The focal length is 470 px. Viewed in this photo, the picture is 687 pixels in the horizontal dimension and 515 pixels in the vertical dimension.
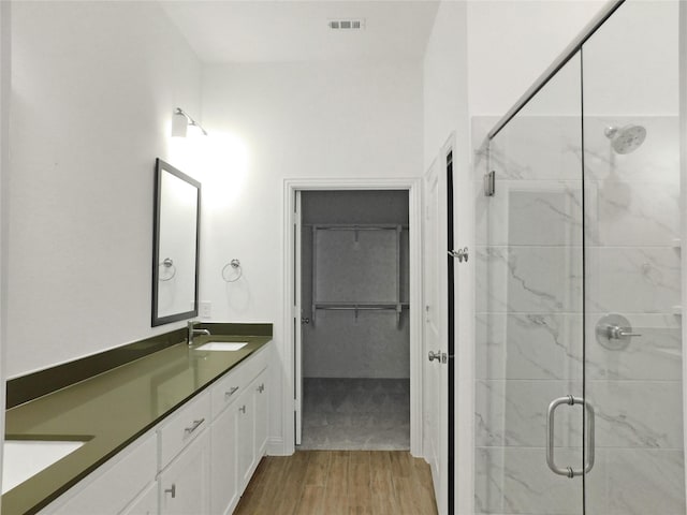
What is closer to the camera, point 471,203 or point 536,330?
point 536,330

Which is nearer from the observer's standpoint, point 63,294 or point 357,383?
point 63,294

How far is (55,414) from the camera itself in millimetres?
1607

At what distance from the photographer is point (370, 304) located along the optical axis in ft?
18.6

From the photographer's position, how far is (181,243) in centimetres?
315

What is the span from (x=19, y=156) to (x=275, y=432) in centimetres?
253

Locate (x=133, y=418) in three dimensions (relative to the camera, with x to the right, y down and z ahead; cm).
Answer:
(-69, 53, 154)

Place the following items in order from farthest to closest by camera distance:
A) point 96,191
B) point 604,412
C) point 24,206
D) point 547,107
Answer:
point 96,191, point 24,206, point 547,107, point 604,412

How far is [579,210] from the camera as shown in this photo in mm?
1258

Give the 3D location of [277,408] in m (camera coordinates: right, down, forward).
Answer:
(-0.49, 1.12, 3.48)

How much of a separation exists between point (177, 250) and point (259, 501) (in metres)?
1.63

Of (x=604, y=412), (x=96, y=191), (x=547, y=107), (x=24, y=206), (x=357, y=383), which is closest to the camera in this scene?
(x=604, y=412)

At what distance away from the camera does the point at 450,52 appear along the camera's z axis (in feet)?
7.75

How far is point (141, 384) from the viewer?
2020 millimetres

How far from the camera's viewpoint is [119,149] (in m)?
2.36

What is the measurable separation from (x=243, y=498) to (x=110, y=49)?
2.56m

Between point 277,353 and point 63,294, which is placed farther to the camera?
point 277,353

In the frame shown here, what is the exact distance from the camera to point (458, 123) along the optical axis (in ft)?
7.13

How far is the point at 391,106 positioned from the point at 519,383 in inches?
94.9

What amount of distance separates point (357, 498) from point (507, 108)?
230 cm

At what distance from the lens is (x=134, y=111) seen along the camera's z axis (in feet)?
8.27

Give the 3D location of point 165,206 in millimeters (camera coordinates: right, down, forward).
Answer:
(-1095, -314, 2879)

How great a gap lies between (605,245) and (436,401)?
73.8 inches
